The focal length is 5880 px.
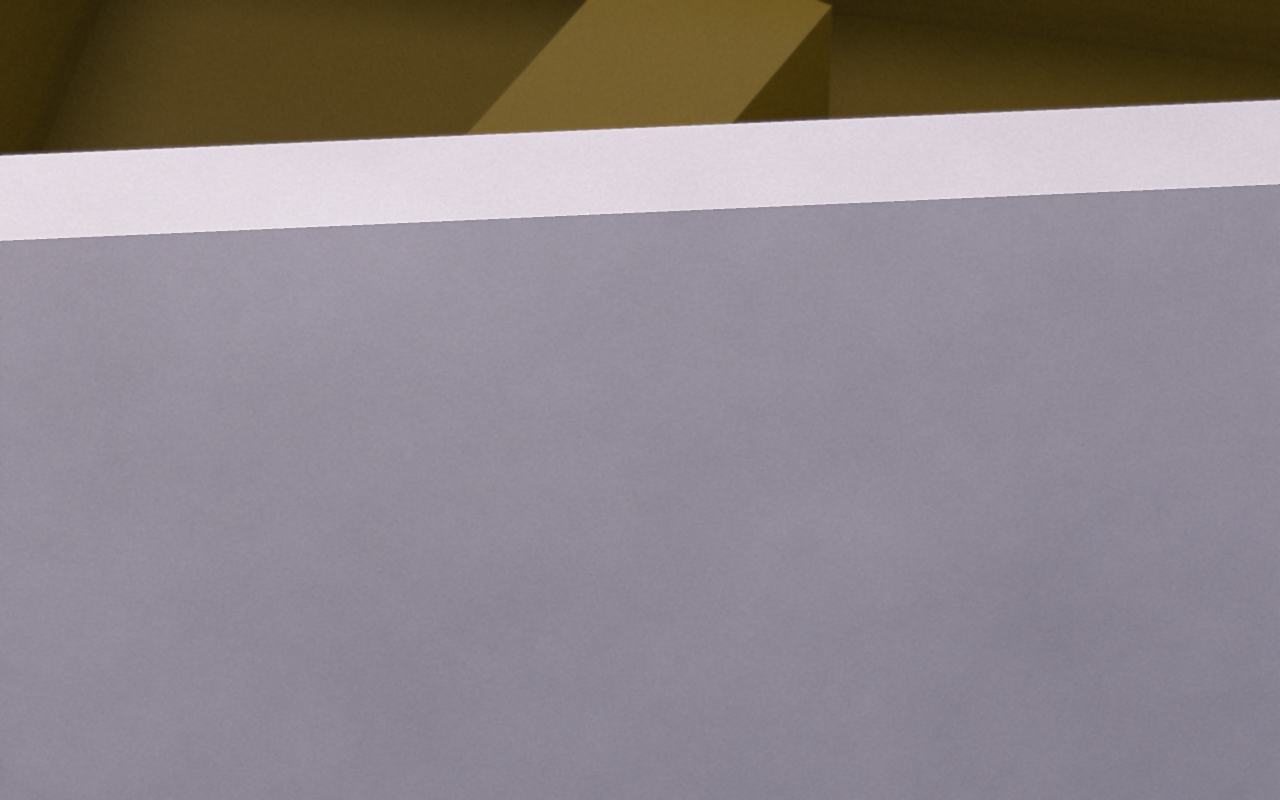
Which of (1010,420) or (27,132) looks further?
(27,132)

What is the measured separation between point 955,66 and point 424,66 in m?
0.16

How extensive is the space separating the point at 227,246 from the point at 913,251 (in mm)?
105

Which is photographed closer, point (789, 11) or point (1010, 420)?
point (1010, 420)

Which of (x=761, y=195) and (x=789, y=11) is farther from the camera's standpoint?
(x=789, y=11)

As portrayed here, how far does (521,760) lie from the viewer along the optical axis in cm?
96.7

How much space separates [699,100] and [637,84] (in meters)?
0.02

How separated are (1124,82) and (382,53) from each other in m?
0.22

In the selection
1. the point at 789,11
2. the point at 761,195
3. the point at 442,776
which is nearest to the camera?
the point at 761,195

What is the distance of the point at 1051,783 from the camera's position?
979mm

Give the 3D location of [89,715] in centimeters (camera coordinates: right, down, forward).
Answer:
(-8.9, 5.1, 95.3)

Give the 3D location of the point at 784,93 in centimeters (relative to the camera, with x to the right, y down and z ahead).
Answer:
(4.1, -8.8, 168.0)

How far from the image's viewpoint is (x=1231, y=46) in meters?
1.76

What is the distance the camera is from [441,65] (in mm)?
1765

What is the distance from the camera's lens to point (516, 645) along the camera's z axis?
0.95 metres

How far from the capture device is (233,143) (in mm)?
1737

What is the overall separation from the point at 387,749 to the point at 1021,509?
0.370 feet

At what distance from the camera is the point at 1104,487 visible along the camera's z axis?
36.77 inches

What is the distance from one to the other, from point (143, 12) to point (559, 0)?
12.6cm

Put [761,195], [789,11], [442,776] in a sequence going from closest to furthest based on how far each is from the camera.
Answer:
[761,195]
[442,776]
[789,11]

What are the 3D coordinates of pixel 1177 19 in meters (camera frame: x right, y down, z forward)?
(0.161, -0.114, 1.759)

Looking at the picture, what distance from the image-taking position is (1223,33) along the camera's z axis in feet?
5.77

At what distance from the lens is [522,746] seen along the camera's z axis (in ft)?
3.16
